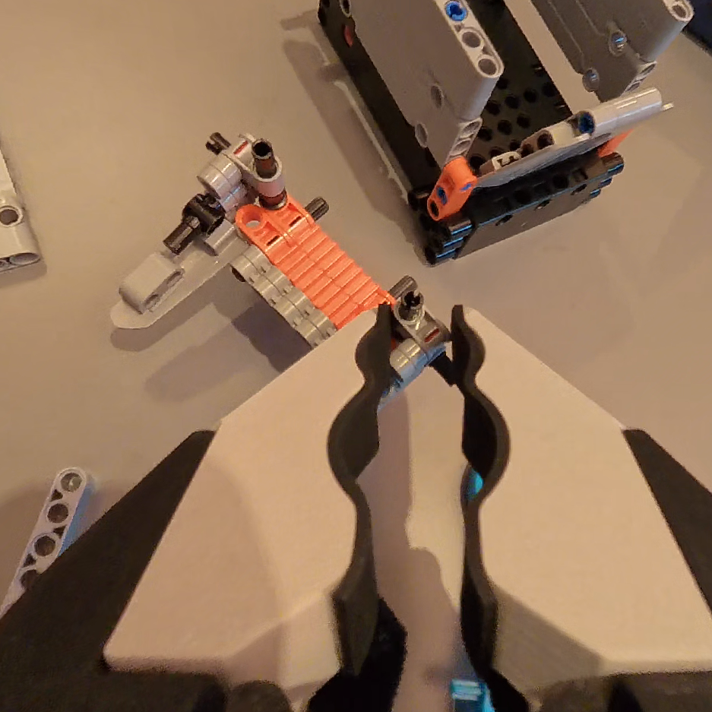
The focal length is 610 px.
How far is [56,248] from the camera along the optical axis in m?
0.190

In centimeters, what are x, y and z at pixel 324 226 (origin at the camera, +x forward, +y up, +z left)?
(20.6, 4.3, 0.9)

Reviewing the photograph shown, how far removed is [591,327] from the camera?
21.1 centimetres

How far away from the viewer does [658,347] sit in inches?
8.36

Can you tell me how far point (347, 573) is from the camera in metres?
0.072

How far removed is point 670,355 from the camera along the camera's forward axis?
21.2cm

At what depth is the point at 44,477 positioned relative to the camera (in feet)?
0.560

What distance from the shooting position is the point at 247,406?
0.101 metres

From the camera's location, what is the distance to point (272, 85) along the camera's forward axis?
0.220m

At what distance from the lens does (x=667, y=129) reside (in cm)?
24.5
